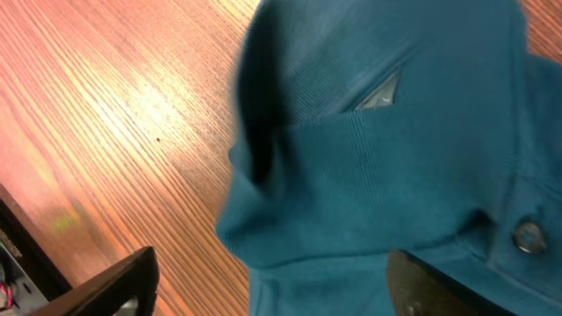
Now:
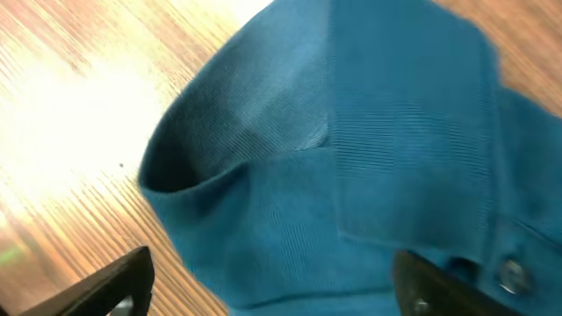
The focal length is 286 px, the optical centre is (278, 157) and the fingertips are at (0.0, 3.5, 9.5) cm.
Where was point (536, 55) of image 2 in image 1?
out of view
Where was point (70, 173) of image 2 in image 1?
[114, 147]
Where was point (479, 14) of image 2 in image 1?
out of view
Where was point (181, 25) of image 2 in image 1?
[214, 6]
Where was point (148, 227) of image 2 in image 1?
[181, 198]
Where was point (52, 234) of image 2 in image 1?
[98, 203]
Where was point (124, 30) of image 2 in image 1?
[163, 13]
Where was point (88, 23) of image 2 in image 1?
[131, 8]
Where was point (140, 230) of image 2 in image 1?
[174, 200]
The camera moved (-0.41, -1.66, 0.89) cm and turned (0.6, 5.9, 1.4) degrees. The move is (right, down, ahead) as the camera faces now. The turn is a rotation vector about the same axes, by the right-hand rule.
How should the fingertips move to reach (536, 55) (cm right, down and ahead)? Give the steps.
Match in image 1: out of view, so can't triangulate
Depth ≈ 15.4 cm
Right of the camera ≈ 14.1 cm
Down from the camera ≈ -5.5 cm
From the fingertips = (right, down, depth) − fingertips = (14.1, -5.5, 15.4) − (0.0, 3.5, 9.5) = (14.1, -9.0, 5.9) cm
Between the fingers? no
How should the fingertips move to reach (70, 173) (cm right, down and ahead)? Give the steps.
Match in image 1: (114, 147)
Lens distortion: small
Without the rotation = (114, 147) rotated by (-0.6, -5.9, -1.4) degrees = (72, 154)
Shift in y = 154 − 173 = -19 px
Pixels from centre = 154 − 157 = -3 px
Depth = (focal length × move down − pixels from centre × move ahead) ÷ shift = (286 × (-1.66) − (-3) × 0.89) ÷ (-19) = (-474.76 − (-2.67)) ÷ (-19) = -472.09 ÷ (-19) = 24.8 cm
Right of the camera ≈ -18.2 cm
Down from the camera ≈ 1.4 cm
From the fingertips = (right, down, depth) − fingertips = (-18.2, 1.4, 24.8) − (0.0, 3.5, 9.5) = (-18.2, -2.1, 15.3) cm
Between the fingers? no
